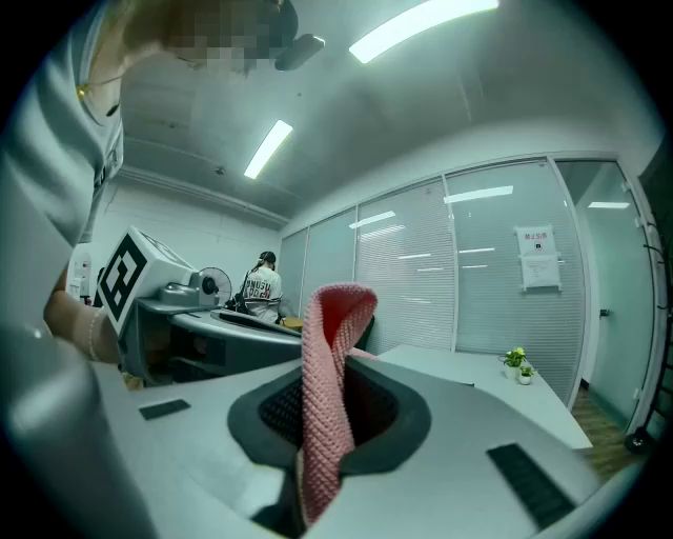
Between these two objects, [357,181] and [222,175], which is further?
[222,175]

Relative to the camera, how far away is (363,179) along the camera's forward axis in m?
1.922

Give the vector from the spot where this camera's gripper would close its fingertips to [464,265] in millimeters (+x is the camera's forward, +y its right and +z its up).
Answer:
(953, 1020, 114)

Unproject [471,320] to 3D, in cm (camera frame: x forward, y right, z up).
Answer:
(96.3, 102.3, -35.7)

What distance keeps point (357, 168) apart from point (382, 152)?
423 mm

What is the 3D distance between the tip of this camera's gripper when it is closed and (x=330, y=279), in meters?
1.968

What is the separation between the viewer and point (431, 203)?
129.5 cm

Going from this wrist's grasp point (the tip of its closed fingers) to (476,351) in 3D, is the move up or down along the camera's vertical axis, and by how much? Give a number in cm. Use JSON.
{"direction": "down", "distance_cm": 52.6}

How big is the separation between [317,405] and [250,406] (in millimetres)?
37

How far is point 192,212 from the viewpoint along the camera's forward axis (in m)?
2.252

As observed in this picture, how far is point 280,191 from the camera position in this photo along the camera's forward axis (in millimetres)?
2739

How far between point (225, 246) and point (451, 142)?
3.729 meters

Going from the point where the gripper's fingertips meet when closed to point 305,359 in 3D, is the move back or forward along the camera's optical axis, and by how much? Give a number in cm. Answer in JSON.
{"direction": "back", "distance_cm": 2.9}

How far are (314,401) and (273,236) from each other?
3.554 m

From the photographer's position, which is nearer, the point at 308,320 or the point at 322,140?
the point at 308,320

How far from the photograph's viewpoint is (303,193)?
2.900 metres

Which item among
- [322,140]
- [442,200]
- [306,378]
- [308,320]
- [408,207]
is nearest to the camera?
[306,378]

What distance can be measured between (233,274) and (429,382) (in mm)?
3307

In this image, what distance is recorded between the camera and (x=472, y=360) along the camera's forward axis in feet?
2.500

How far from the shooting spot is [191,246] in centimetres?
224.9

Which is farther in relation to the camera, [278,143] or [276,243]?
[276,243]

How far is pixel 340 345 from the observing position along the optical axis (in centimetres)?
9.4

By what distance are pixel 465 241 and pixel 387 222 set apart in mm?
784

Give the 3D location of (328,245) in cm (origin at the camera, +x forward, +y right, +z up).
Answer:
(219.4, -10.9, 38.6)

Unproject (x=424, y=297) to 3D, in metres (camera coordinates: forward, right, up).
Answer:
(1.250, 0.752, -0.205)

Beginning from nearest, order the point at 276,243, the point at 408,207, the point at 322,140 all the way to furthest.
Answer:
the point at 408,207
the point at 322,140
the point at 276,243

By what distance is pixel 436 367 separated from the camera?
28.71 inches
